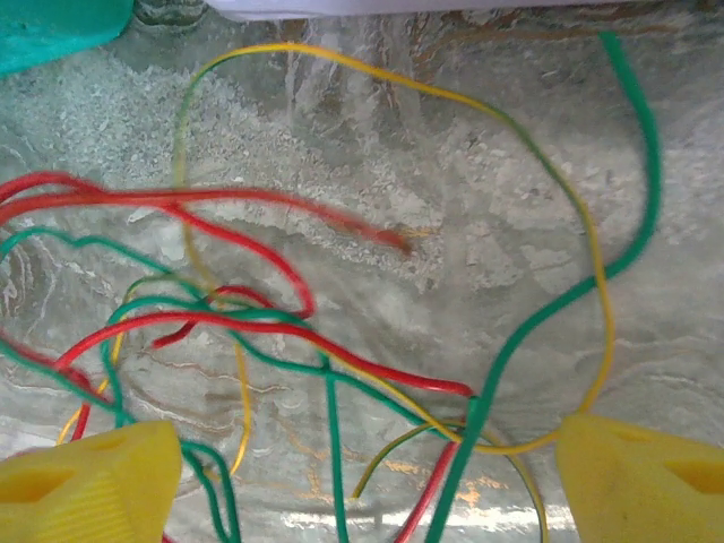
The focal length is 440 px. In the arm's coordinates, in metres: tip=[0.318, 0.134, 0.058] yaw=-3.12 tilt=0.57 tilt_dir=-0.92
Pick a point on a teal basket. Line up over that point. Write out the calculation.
Teal basket: at (41, 31)
Where the gripper would land: (417, 390)
Gap right in the picture: about -0.115 m
Gap up in the picture: about 0.115 m
Picture right, in the arm's axes = (cos(yaw), sin(yaw)) = (cos(-3.12), sin(-3.12)) = (-1.000, -0.022)
Picture up, in the arm's axes = (-sin(yaw), cos(yaw)) = (0.022, -1.000)
Move = gap right * picture right + gap up * picture up = -0.115 * (-1.000, -0.022) + 0.115 * (0.022, -1.000) = (0.118, -0.112) m
Target = tip + move = (0.318, 0.134) + (0.118, -0.112) = (0.436, 0.022) m
Distance to move = sqrt(0.118^2 + (-0.112)^2) = 0.163 m
Already lined up (within 0.02 m)? 0.163 >= 0.02, so no
